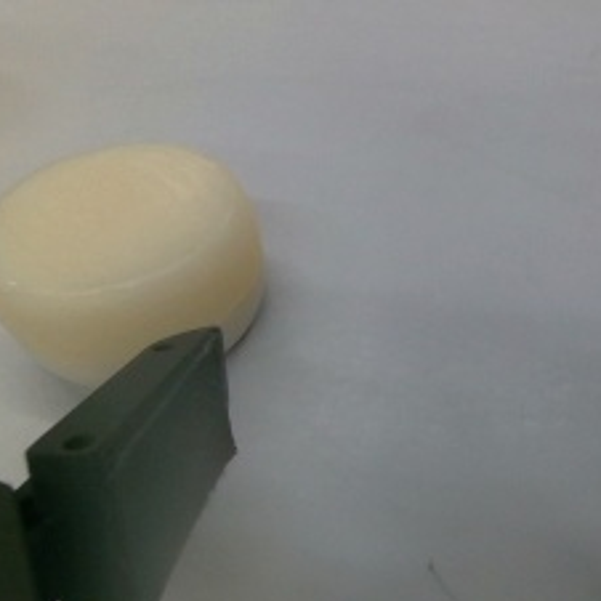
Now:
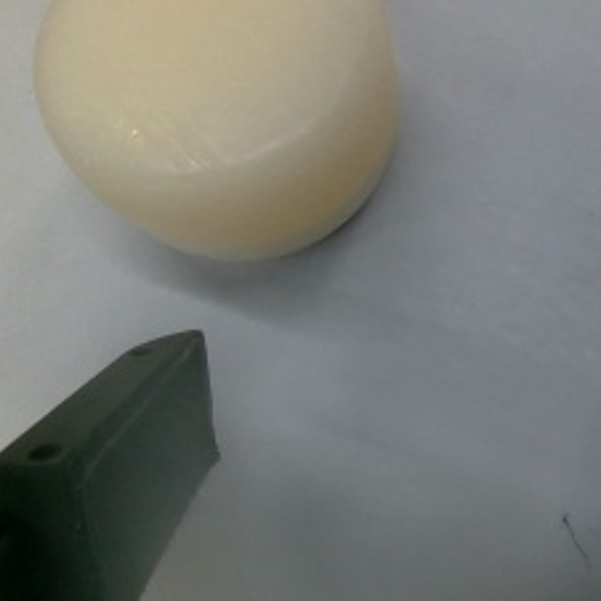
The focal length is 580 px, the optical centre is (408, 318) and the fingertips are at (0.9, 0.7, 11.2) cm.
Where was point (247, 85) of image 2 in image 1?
[141, 237]
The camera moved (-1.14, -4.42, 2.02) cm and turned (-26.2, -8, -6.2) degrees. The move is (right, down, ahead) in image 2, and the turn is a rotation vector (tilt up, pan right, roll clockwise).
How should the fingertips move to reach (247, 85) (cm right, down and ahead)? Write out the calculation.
In image 1: (141, 237)
Lens distortion: small
With the camera's turn undone = (141, 237) rotated by (26.2, 8, 6.2) degrees = (219, -91)
Shift in y = -91 - 85 = -176 px
Pixels from centre = -91 - 318 = -409 px
Depth = (focal length · move down - pixels from centre · move ahead) / shift = (580 · (-4.42) - (-409) · 2.02) / (-176) = (-2563.6 - (-826.18)) / (-176) = -1737.42 / (-176) = 9.9 cm
Right of the camera = (x - centre x) · depth / focal length = (247 - 408) · 9.9 / 580 = -2.7 cm
Down from the camera = (y - centre y) · depth / focal length = (85 - 318) · 9.9 / 580 = -4.0 cm
Offset = (right, down, depth) - fingertips = (-2.7, -4.0, 9.9) - (0.9, 0.7, 11.2) = (-3.6, -4.7, -1.3) cm
Between the fingers? no
